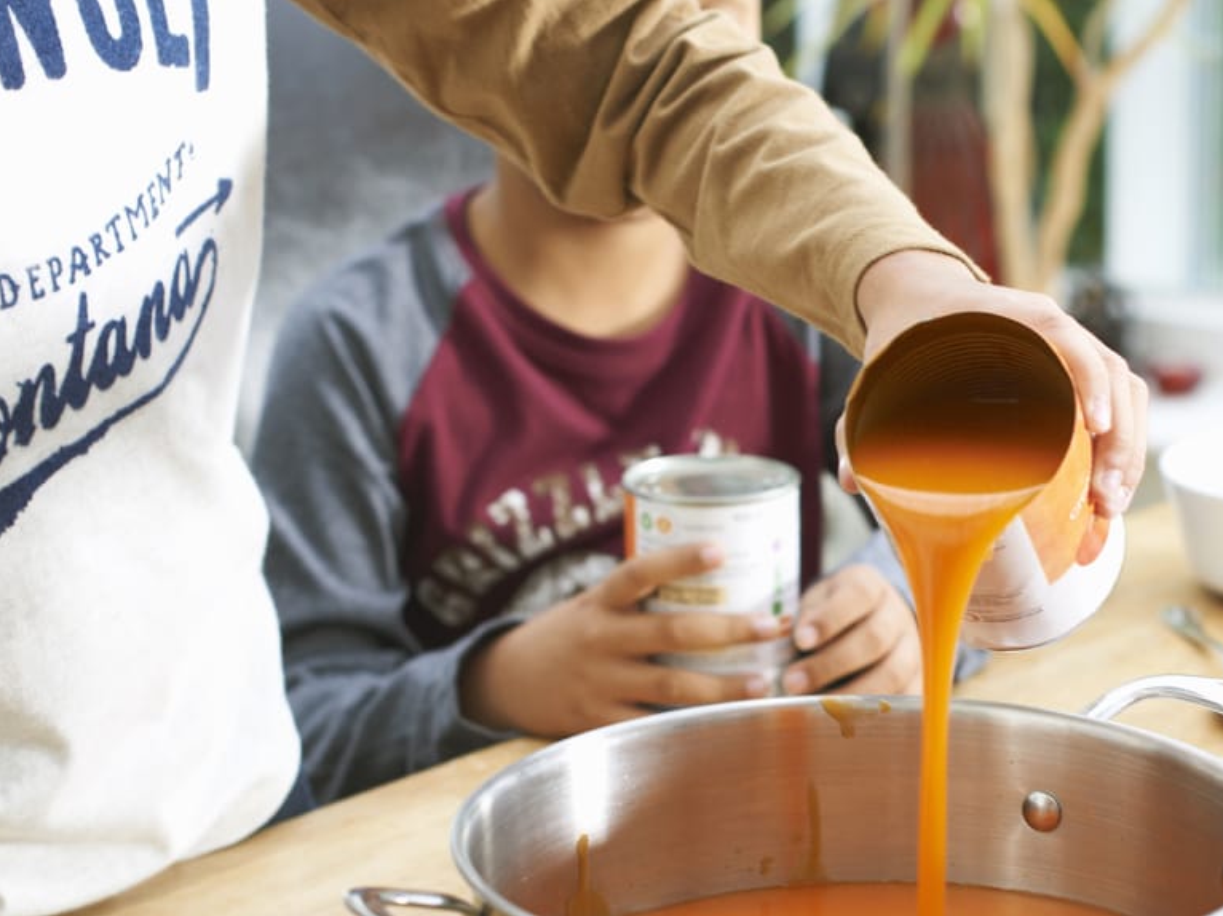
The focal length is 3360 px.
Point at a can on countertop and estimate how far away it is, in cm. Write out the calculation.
Location: (732, 527)
Edges: (687, 455), (773, 691)
Size in the image = √((773 − 687)² + (691 − 455)²) = 251 px
True size ≈ 10.5 cm
Distance from the camera = focal length × true size ÷ size in the image = 3360 × 10.5 ÷ 251 = 140.6 cm
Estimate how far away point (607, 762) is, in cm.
113.7
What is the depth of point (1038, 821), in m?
1.167
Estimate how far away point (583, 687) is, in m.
1.467
